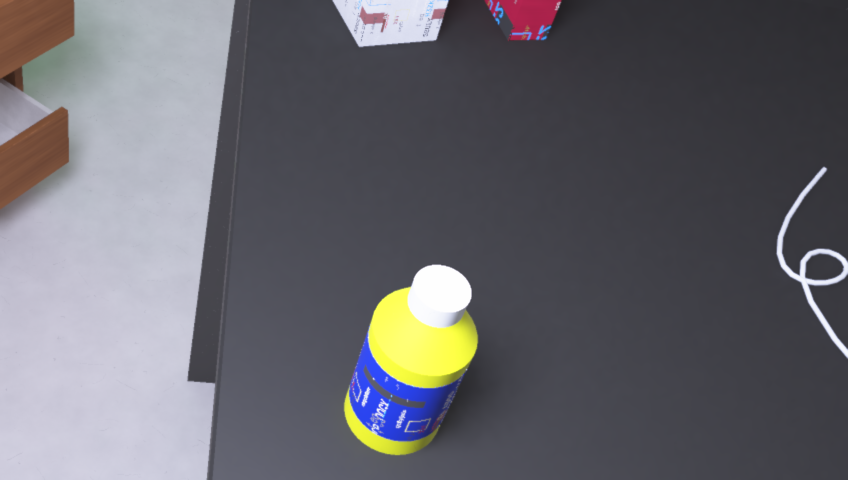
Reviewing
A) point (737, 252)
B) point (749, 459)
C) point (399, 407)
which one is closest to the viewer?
point (399, 407)

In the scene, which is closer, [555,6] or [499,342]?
[499,342]

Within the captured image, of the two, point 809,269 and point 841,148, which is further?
point 841,148

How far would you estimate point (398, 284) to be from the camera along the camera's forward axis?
2.176 feet

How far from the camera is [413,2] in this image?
0.81m

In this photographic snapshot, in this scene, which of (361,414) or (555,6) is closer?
(361,414)

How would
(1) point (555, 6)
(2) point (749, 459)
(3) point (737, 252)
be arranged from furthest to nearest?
1. (1) point (555, 6)
2. (3) point (737, 252)
3. (2) point (749, 459)

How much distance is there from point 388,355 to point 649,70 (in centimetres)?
48.0

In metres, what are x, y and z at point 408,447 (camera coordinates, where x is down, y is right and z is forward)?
(0.118, -0.009, 0.575)

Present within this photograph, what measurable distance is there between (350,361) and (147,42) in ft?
5.08

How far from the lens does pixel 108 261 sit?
163.3 cm

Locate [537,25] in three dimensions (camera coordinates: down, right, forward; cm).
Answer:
(-18.4, 9.7, 87.0)

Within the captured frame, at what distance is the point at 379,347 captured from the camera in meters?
0.53

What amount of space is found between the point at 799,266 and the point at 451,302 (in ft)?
1.24

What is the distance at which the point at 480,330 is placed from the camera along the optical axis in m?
0.65

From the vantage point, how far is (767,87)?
3.027 feet

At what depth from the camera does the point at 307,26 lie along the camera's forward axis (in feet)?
2.69

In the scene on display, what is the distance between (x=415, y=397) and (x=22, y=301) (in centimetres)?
117.9

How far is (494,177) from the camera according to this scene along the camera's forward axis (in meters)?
0.75

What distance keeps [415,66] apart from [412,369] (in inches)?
14.34

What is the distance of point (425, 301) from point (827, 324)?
1.210 ft

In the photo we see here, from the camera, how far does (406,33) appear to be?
0.83 meters

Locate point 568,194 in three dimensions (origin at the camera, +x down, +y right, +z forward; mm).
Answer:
(-34, 108, 761)
